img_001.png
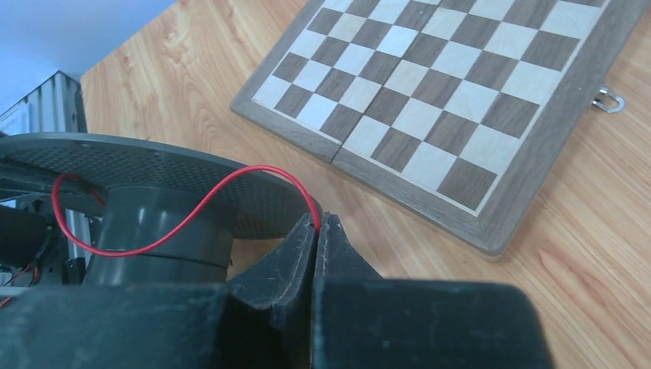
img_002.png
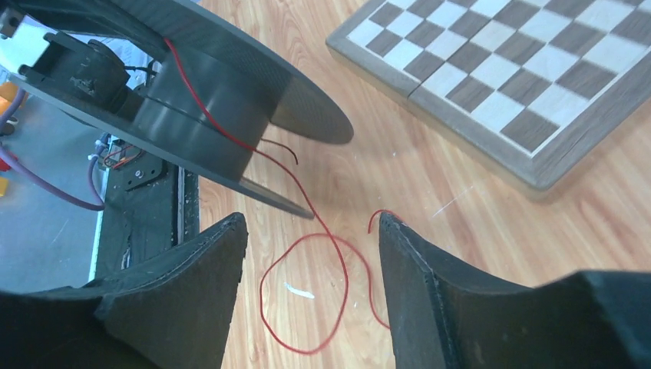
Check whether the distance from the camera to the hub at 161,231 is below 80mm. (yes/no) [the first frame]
No
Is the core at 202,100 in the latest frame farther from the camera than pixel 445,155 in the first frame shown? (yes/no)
No
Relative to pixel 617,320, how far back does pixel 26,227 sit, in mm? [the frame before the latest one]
Roughly 185mm
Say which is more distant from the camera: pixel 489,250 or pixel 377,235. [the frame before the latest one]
Pixel 377,235
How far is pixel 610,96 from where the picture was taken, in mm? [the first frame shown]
Roughly 255mm
